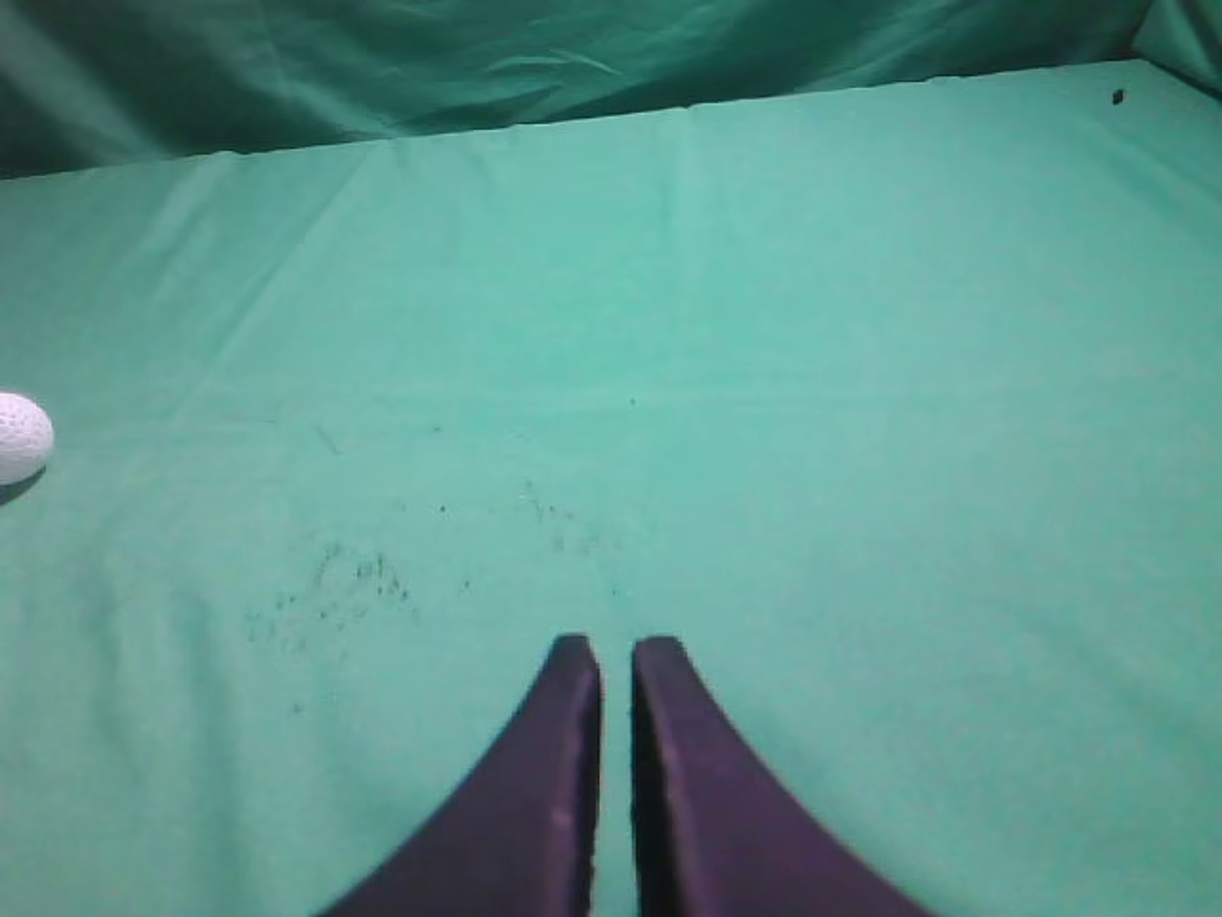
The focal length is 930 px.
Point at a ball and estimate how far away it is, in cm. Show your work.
Location: (27, 438)
Edge pixels: (26, 398), (26, 478)
Size in pixels = 478 - 398 = 80 px
True size ≈ 3.5 cm
Distance = focal length * true size / size in pixels = 930 * 3.5 / 80 = 40.7 cm
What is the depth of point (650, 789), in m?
0.09
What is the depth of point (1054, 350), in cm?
37.0
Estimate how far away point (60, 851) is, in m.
0.27
